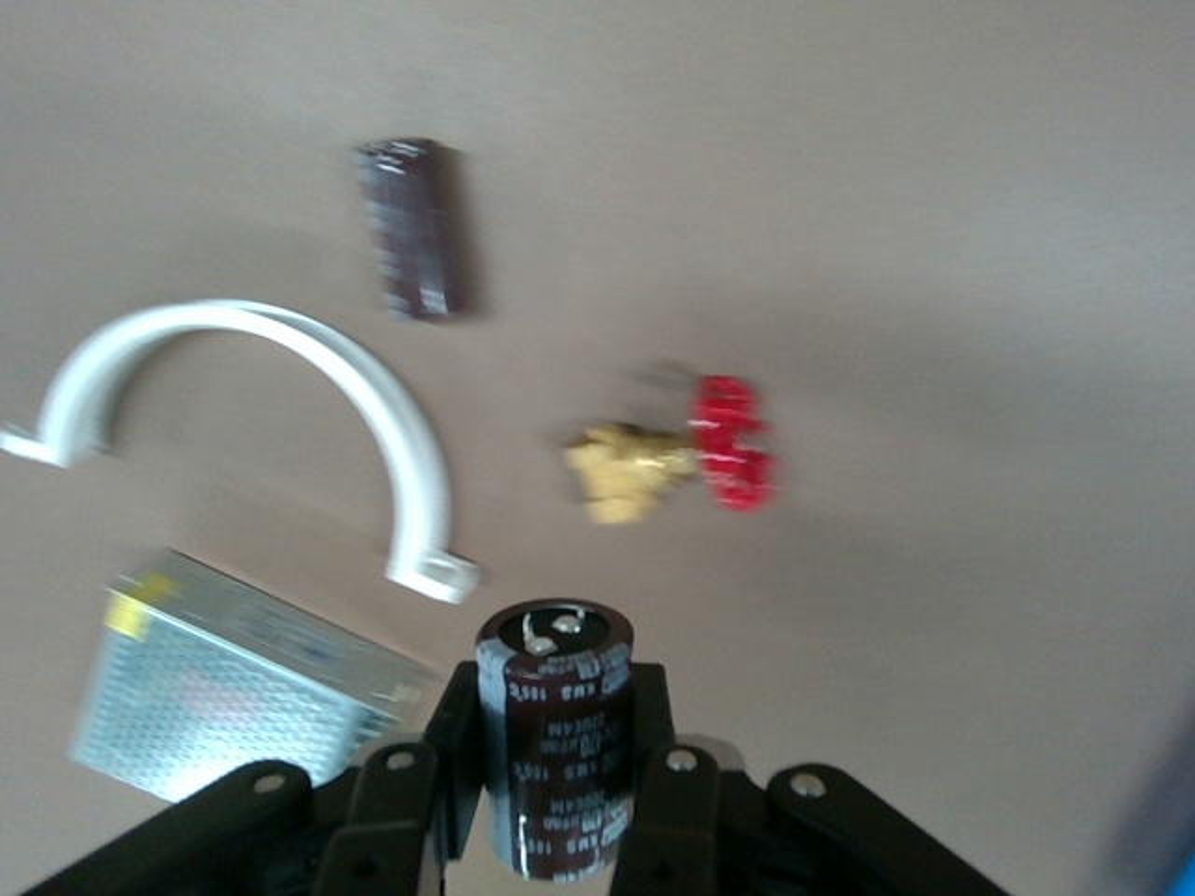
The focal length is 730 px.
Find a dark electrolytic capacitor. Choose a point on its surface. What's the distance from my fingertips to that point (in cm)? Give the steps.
Where the fingertips would meet: pixel (558, 729), depth ≈ 16.4 cm
Dark electrolytic capacitor: pixel (400, 168), depth ≈ 24.8 cm
Forward = object depth − fingertip depth = 24.8 − 16.4 = 8.4 cm
Right of the fingertips ≈ -5.9 cm
Down from the fingertips ≈ -16.1 cm
Total distance = √(forward² + right² + down²) = √(8.4² + (-5.9)² + (-16.1)²) = 19.1 cm
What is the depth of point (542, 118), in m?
0.262
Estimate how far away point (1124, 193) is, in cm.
25.5
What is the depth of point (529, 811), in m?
0.136
